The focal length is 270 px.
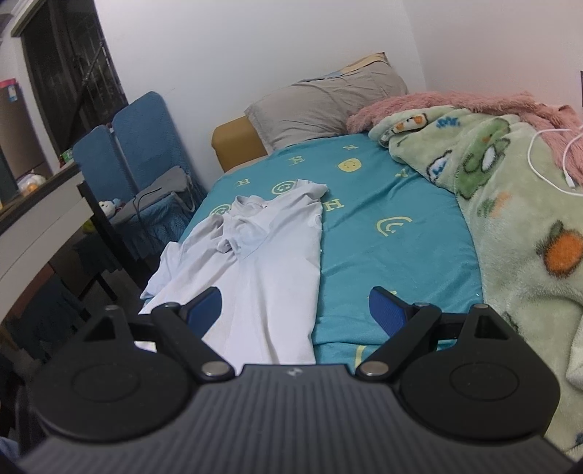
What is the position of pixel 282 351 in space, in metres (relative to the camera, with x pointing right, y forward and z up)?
(-0.017, 0.299, -0.150)

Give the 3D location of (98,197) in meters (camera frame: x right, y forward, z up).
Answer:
(-1.213, 1.331, 0.176)

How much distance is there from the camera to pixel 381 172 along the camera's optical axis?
2.205 feet

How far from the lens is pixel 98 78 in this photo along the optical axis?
3.810 ft

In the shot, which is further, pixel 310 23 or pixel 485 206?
pixel 310 23

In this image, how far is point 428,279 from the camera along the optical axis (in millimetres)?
356

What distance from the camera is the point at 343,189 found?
0.65m

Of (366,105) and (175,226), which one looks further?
(175,226)

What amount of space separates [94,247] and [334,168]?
121.6 centimetres

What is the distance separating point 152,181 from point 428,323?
61.68 inches

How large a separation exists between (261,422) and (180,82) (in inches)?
57.63

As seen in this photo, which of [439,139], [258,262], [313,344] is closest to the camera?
[313,344]

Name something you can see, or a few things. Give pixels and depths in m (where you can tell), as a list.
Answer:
- grey pillow [328, 106]: 1.002 m
- white cable [570, 181]
- shirt [262, 263]: 0.472 m
- pink fleece [438, 98]: 0.658 m

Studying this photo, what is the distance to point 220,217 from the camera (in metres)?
0.65

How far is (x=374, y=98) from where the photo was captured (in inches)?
38.46

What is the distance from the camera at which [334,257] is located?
1.476 feet

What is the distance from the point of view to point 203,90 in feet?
3.84

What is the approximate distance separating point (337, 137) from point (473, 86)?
574mm
